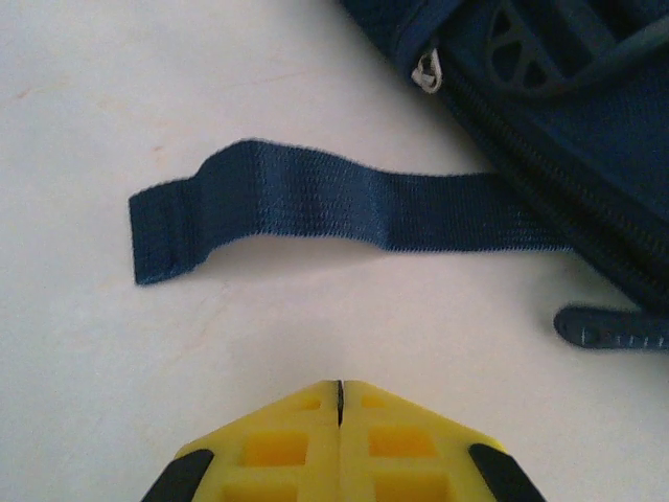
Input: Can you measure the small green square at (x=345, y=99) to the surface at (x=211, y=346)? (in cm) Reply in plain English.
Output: I'd need a view that shows the small green square, and this one doesn't.
Input: please estimate depth for the surface at (x=182, y=21)
(in cm) Reply in plain English.
Output: I'd say 13.2 cm.
Input: How far do you reckon the loose navy strap at (x=315, y=204) is from the surface at (x=158, y=242)? (in cm) Reply in plain English.
Output: Around 4.5 cm.
Input: What's the distance between the surface at (x=431, y=181) and the surface at (x=113, y=213)? (in cm) Reply in plain English.
Output: About 9.2 cm, straight-line.
